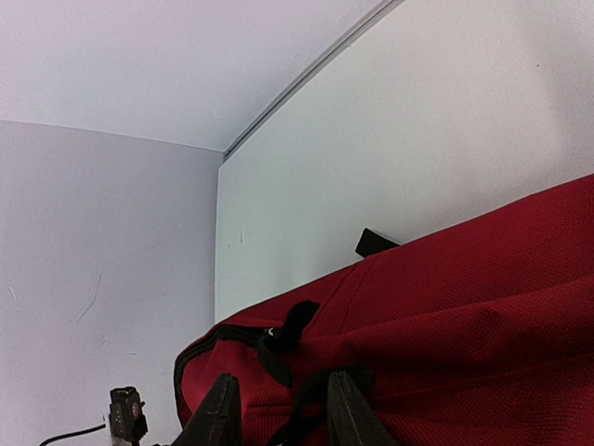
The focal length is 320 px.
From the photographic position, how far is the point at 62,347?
0.51 metres

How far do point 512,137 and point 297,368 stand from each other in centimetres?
20.2

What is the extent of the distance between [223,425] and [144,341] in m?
0.64

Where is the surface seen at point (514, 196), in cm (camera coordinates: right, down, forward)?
(15.1, -1.8, 17.8)

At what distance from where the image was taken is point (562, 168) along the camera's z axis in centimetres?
14.8

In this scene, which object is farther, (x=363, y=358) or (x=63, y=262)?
(x=63, y=262)

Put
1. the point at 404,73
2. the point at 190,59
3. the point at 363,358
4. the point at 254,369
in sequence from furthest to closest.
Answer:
the point at 190,59
the point at 404,73
the point at 254,369
the point at 363,358

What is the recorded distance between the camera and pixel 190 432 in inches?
2.38

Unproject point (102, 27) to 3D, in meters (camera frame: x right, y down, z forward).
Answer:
(-0.265, -0.277, 0.339)

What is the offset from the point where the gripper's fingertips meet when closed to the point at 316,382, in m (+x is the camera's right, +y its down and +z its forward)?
(0.007, 0.003, 0.006)

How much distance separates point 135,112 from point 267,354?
0.61 meters

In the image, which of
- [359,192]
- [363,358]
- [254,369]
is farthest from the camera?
[359,192]

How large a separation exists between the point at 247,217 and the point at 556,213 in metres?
0.50

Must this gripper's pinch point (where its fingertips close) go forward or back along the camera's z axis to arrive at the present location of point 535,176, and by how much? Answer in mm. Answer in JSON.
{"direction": "forward", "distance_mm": 72}

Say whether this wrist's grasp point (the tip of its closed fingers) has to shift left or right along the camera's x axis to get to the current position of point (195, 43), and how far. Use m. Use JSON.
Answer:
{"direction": "left", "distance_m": 0.140}

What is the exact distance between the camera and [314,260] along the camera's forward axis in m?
0.38

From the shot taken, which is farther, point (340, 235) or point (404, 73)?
point (340, 235)

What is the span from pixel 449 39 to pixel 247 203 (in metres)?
0.42

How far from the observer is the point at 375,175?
30.0cm

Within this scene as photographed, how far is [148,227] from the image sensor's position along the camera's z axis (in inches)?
25.99

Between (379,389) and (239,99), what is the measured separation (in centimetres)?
55.1

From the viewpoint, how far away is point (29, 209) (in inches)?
20.57

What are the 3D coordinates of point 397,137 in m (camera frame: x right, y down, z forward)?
(0.099, -0.080, 0.277)

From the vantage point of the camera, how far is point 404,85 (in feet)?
0.89

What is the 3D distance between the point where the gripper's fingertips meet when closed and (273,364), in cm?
2.4

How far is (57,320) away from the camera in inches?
20.32

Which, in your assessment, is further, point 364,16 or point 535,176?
point 364,16
